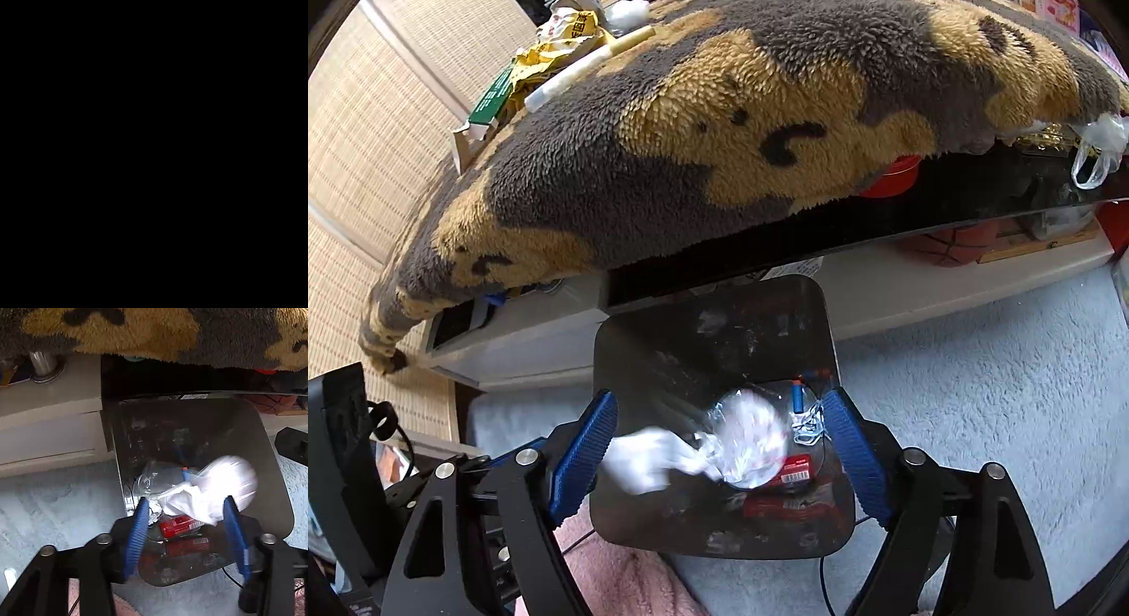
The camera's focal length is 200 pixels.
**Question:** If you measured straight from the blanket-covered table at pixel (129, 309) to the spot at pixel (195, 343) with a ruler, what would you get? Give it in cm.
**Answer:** About 6.3 cm

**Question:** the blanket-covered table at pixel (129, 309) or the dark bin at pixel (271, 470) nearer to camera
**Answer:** The blanket-covered table

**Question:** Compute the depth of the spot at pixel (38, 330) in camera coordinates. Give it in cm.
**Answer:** About 9.2 cm

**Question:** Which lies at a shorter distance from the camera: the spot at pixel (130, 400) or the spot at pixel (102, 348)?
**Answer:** The spot at pixel (102, 348)

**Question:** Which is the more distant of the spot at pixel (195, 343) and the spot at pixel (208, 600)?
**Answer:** The spot at pixel (208, 600)

